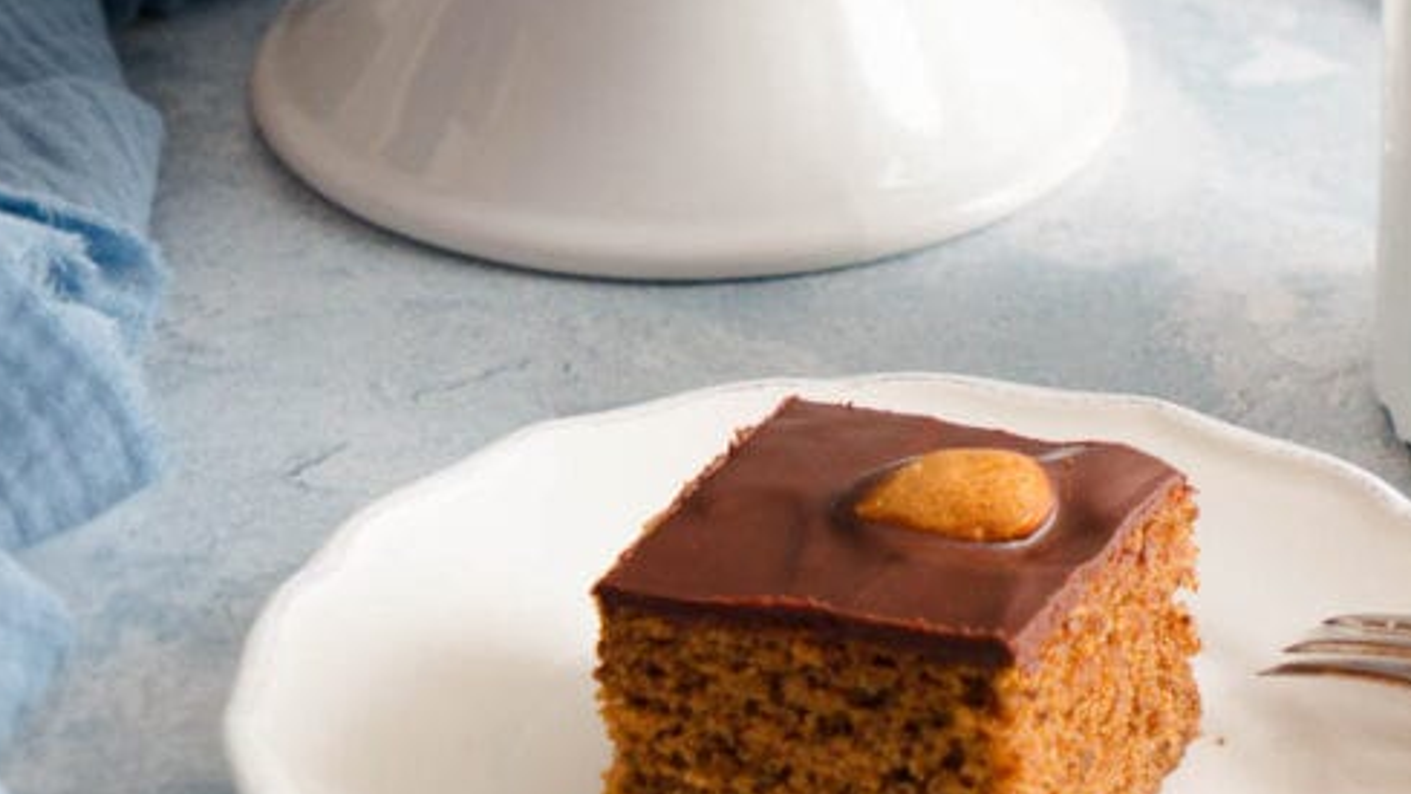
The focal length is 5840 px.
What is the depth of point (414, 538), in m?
0.714
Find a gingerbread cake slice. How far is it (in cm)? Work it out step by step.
Pixel: (895, 671)
Opposite edges: (610, 760), (1190, 584)
Span in the image = sqrt((1190 - 610)^2 + (760 - 584)^2) = 606 px
True span: about 6.9 cm
Distance = focal length * true span / span in the image = 5840 * 6.9 / 606 = 66.5 cm
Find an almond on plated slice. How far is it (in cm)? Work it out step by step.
Pixel: (962, 495)
Opposite edges: (858, 495), (1054, 498)
Span in the image = sqrt((1054 - 858)^2 + (498 - 495)^2) = 196 px
True span: about 2.2 cm
Distance = focal length * true span / span in the image = 5840 * 2.2 / 196 = 65.6 cm
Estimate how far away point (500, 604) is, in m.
0.708
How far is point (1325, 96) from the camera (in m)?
0.874
